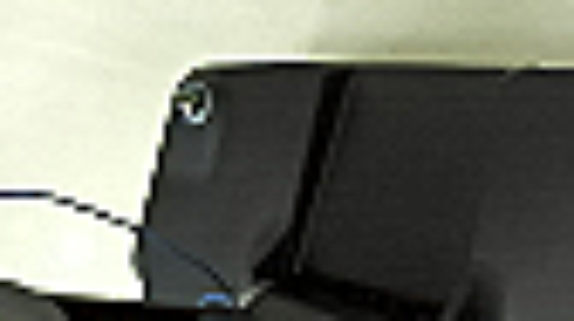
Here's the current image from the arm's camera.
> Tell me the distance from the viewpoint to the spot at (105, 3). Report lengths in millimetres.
1334 mm
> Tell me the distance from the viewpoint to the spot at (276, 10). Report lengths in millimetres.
1044 mm
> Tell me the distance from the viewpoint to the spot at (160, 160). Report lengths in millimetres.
792 mm
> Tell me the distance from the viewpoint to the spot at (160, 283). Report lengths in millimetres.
744 mm
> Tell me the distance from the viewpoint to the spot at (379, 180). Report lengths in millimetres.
645 mm
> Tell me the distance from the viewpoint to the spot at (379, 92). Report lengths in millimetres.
678 mm
